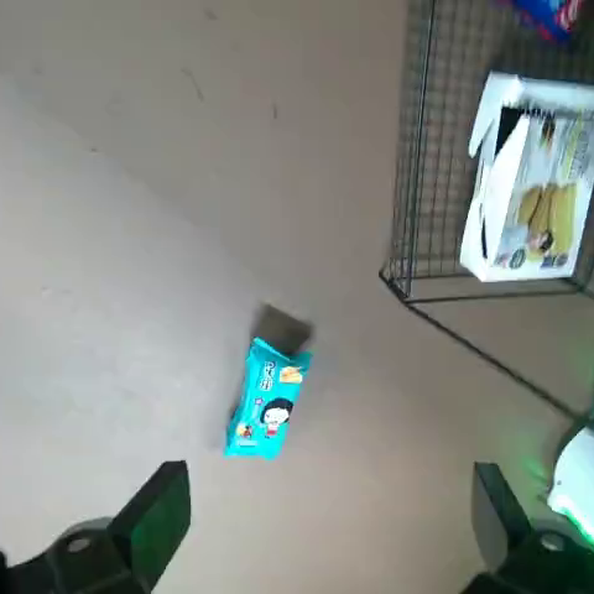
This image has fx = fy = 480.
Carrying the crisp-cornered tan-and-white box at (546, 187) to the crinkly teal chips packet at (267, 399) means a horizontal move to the left in the frame.
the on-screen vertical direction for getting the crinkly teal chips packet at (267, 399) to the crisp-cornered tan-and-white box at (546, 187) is up
